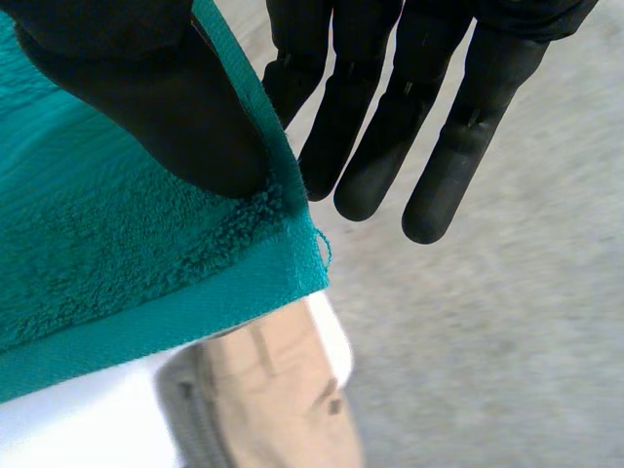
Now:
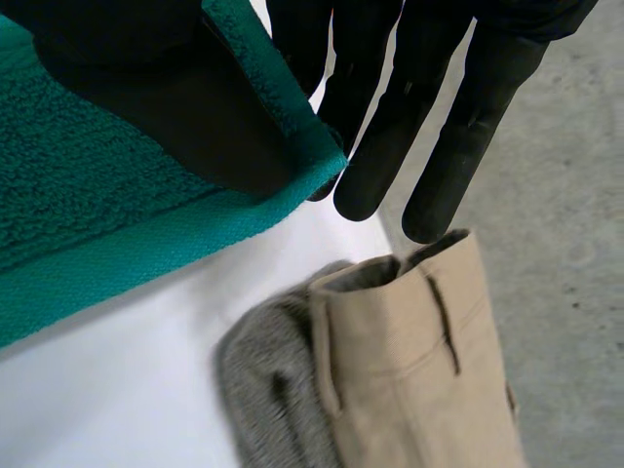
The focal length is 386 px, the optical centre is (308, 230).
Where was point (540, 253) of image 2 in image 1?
[425, 288]
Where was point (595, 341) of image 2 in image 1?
[473, 352]
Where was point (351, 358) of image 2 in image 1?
[214, 371]
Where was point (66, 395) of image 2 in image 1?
[80, 395]
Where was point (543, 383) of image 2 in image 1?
[444, 387]
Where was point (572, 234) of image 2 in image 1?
[444, 273]
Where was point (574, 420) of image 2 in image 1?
[471, 415]
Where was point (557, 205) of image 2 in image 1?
[430, 253]
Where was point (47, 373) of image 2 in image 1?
[71, 386]
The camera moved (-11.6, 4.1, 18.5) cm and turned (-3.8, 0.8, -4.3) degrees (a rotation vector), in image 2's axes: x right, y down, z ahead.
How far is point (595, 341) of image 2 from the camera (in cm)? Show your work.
Same point in image 1: (473, 352)
Lens distortion: small
With the camera's turn undone = (473, 352) rotated by (3.8, -0.8, 4.3) degrees = (455, 335)
Shift in x = 455 - 595 = -140 px
Pixels from centre = 455 - 308 = 147 px
Depth = (focal length × move right - pixels from centre × move ahead) / shift = (386 × (-11.6) - 147 × 18.5) / (-140) = (-4477.6 - 2719.5) / (-140) = -7197.1 / (-140) = 51.4 cm
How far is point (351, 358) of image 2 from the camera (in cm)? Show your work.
Same point in image 1: (214, 371)
Lens distortion: small
With the camera's turn undone = (214, 371) rotated by (3.8, -0.8, 4.3) degrees = (201, 336)
Shift in x = 201 - 351 = -150 px
Pixels from centre = 201 - 308 = -107 px
Depth = (focal length × move right - pixels from centre × move ahead) / shift = (386 × (-11.6) - (-107) × 18.5) / (-150) = (-4477.6 - (-1979.5)) / (-150) = -2498.1 / (-150) = 16.7 cm
